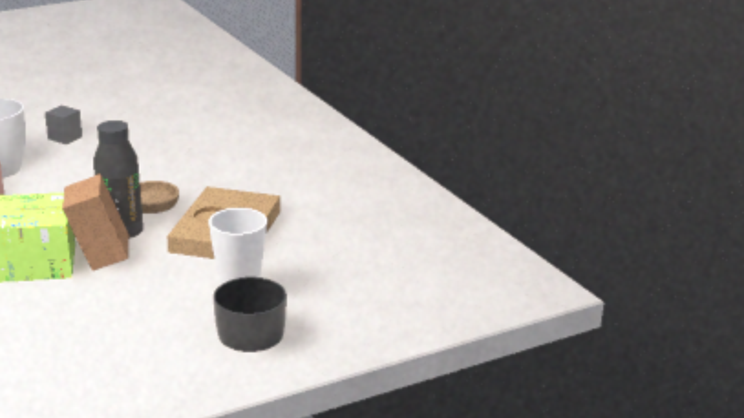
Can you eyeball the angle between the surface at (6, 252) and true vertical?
0 deg.
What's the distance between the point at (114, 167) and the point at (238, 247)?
17.6cm.
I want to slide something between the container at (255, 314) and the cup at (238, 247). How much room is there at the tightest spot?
2.3cm.
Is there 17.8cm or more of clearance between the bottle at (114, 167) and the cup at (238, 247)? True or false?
False.
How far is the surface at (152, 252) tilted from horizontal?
0 deg.
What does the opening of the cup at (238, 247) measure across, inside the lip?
4.8cm.
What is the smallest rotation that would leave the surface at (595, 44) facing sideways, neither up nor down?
0 deg.
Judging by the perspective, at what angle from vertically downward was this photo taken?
63 deg.
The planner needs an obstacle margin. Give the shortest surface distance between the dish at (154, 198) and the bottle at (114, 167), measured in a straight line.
1.4cm.
